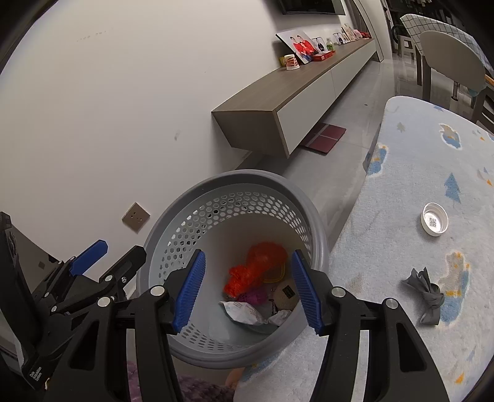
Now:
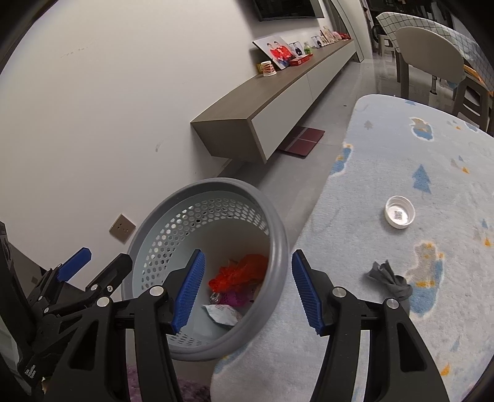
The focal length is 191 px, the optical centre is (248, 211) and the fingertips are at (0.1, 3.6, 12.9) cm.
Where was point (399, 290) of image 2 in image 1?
[433, 298]
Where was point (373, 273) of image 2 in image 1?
[411, 280]
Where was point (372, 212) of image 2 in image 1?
[409, 217]
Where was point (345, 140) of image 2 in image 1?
[380, 141]
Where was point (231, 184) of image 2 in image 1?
[265, 177]
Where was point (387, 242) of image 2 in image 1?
[422, 250]
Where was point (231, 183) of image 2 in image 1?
[264, 177]
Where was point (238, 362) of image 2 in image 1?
[269, 370]
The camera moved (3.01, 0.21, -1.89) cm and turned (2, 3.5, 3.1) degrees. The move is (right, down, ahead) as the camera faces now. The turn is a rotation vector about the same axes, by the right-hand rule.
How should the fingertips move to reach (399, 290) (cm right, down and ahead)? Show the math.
In image 1: (433, 298)
Lens distortion: too large to triangulate
Estimated depth ≈ 12.0 cm
Right of the camera ≈ 13.7 cm
Down from the camera ≈ 7.1 cm
Offset = (right, down, depth) - fingertips = (13.7, 7.1, 12.0) - (0.1, 3.6, 12.9) = (13.6, 3.5, -0.9) cm
If I closed now, would that point be between the fingertips? no
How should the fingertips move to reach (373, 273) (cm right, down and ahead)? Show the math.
In image 1: (411, 280)
Lens distortion: too large to triangulate
Estimated depth ≈ 14.6 cm
Right of the camera ≈ 11.9 cm
Down from the camera ≈ 5.9 cm
Offset = (right, down, depth) - fingertips = (11.9, 5.9, 14.6) - (0.1, 3.6, 12.9) = (11.8, 2.3, 1.7) cm
If I closed now, would that point be between the fingertips? no
